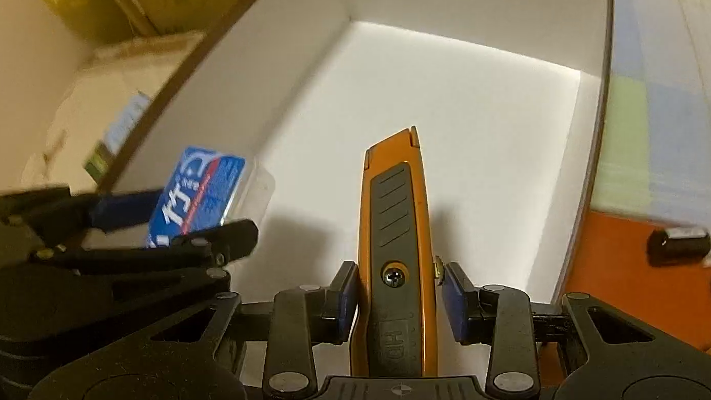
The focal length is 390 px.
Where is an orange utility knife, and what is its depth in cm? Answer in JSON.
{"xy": [394, 335], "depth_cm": 11.6}
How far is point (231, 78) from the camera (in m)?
0.26
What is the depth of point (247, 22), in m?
0.25
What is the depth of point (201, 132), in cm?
24.9
